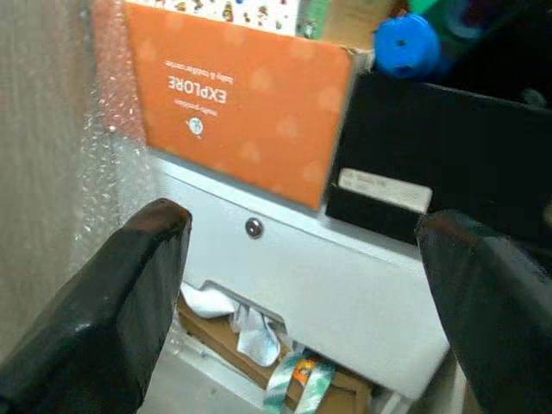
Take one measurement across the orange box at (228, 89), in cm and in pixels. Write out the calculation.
Real size: about 13.3 cm
Edge pixels: (212, 168), (242, 27)
Size in the image = sqrt((242 - 212)^2 + (168 - 27)^2) = 144 px
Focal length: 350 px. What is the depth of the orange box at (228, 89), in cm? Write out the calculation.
Distance from the camera = focal length * real size / size in the image = 350 * 13.3 / 144 = 32.3 cm
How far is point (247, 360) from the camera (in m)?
0.491
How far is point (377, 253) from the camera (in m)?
0.325
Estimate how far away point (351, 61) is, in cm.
26.0
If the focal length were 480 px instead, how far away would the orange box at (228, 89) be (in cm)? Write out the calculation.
Distance from the camera = focal length * real size / size in the image = 480 * 13.3 / 144 = 44.3 cm
